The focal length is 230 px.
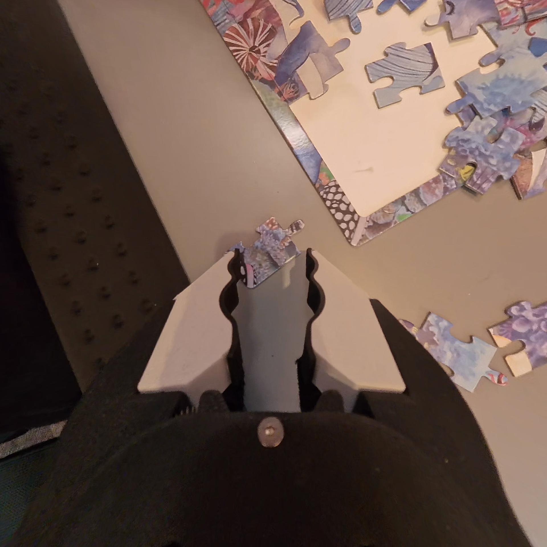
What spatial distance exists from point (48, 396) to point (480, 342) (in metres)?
0.35

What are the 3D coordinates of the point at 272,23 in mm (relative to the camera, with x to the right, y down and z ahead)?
(-1, -192, 176)

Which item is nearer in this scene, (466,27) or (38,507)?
(38,507)

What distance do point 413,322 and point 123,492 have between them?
0.17 meters

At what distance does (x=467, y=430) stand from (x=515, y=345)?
153 millimetres

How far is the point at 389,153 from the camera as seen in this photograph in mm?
165

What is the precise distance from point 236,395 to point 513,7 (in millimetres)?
334

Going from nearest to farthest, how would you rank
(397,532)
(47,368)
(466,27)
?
(397,532)
(466,27)
(47,368)

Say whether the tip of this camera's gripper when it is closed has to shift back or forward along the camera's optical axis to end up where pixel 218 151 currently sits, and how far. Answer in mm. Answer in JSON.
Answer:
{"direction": "forward", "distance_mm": 24}

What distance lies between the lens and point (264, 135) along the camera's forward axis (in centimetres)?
17.4

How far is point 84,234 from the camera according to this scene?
0.16m

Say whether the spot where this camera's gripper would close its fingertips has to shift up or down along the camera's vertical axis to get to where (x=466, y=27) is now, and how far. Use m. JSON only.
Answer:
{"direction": "up", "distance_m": 0.159}

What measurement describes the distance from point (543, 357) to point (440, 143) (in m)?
0.16

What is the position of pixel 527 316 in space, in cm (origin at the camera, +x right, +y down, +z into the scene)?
(16.8, 2.9, 15.2)

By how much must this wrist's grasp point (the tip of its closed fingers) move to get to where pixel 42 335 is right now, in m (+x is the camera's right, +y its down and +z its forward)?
(-0.177, 0.062, 0.024)

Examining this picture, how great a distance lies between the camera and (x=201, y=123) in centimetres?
17.9

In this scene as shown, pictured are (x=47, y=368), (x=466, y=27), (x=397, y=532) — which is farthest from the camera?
(x=47, y=368)

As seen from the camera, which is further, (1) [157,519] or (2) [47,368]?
(2) [47,368]

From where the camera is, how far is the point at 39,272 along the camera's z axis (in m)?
0.16

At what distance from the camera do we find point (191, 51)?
18.2 cm

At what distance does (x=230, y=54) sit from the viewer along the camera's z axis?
17.9 centimetres

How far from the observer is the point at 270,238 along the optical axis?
0.559ft

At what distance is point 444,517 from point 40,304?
0.795 feet

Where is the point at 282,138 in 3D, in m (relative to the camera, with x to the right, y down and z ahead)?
(0.007, -0.102, 0.173)

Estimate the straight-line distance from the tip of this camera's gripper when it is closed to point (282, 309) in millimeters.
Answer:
44

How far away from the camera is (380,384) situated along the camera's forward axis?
63 mm

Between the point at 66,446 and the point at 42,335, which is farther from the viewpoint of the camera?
the point at 42,335
